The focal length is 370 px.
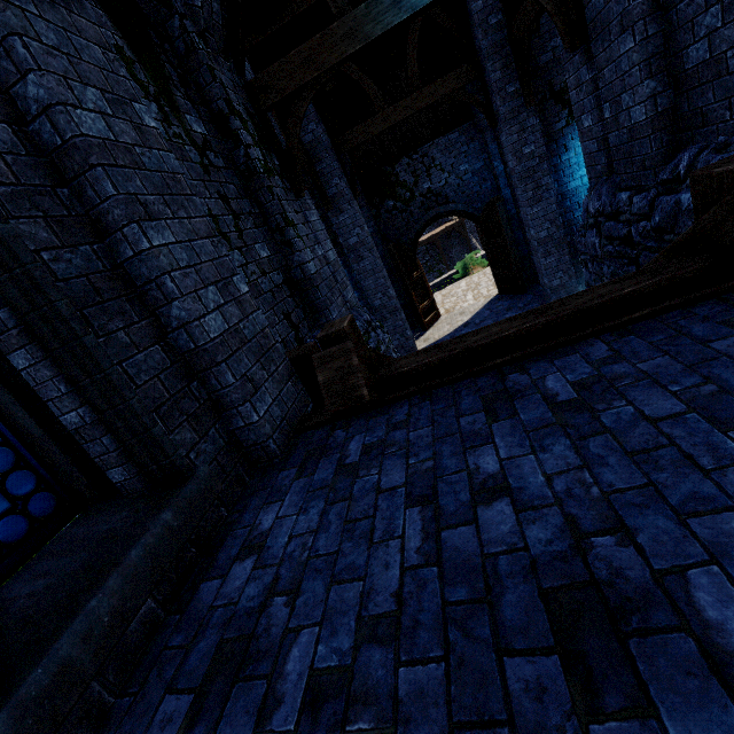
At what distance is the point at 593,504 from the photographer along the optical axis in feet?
5.17

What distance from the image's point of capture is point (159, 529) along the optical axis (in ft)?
6.20

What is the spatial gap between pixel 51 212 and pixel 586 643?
340 centimetres

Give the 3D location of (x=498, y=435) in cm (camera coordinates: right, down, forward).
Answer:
(80, 42, 224)

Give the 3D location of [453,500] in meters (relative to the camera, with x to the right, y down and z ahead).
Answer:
(0.46, 0.70, 1.93)

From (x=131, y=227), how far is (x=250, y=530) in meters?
2.20

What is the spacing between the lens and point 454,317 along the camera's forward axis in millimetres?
14344

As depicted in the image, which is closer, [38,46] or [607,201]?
[38,46]

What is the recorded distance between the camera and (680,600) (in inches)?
45.7

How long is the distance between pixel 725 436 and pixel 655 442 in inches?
9.7

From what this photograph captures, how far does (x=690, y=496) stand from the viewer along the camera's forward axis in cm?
143

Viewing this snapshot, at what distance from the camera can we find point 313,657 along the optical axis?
1505 millimetres

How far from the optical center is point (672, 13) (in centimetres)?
370

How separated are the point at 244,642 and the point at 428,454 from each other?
4.50 feet

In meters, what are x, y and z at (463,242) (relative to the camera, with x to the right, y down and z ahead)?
(10.02, -12.86, 37.94)

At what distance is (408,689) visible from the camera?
1.26 metres

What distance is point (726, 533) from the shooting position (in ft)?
4.16

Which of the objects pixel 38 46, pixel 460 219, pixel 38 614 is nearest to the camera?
pixel 38 614

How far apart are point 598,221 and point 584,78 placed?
194 cm

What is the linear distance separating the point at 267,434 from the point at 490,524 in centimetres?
198

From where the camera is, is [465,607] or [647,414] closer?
[465,607]

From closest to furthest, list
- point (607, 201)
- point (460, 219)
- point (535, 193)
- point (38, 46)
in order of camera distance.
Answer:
point (38, 46)
point (607, 201)
point (535, 193)
point (460, 219)

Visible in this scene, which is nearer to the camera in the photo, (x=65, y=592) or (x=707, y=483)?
(x=707, y=483)
